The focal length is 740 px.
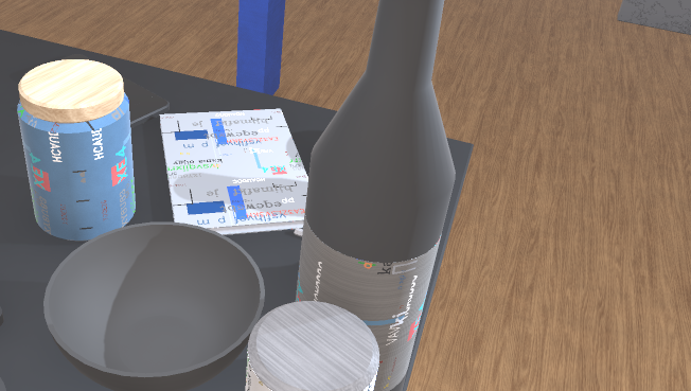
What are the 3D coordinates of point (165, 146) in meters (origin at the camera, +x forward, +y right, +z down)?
(0.684, -0.169, -0.046)

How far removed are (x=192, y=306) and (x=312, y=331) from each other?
0.605 feet

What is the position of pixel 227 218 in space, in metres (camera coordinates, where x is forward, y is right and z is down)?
(0.611, -0.099, 0.020)

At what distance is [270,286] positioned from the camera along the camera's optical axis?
567 millimetres

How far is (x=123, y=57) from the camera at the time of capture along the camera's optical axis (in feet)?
8.719

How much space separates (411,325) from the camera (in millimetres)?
425

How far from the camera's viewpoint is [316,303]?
388 mm

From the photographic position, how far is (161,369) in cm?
48.7

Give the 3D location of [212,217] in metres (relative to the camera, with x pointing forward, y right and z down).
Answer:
(0.610, -0.111, 0.019)

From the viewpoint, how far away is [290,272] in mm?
582

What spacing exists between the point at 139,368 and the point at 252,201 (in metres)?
0.192

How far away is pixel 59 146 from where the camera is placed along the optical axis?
0.519 m

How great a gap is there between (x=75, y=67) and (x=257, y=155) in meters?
0.196

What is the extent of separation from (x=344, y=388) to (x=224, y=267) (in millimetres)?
202

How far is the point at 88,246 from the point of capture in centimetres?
49.9

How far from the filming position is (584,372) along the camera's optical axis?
1.713m
